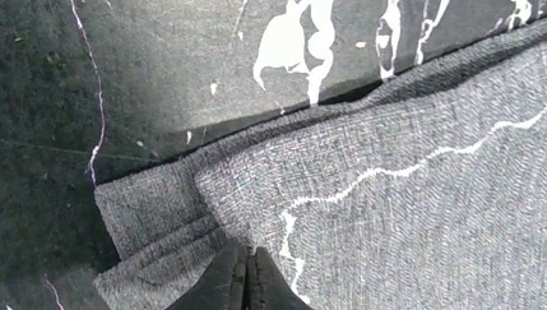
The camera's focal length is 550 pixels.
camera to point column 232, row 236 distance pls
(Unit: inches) Approximately 6.1 inches.
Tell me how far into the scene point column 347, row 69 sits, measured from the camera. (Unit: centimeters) Approximately 15.9 centimeters.
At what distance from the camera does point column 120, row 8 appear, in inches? Approximately 5.2 inches.
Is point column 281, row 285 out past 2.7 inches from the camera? Yes.
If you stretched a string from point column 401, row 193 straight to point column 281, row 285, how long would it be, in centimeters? Approximately 7.4 centimeters.
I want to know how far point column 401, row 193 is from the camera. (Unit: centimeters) Approximately 17.3 centimeters.
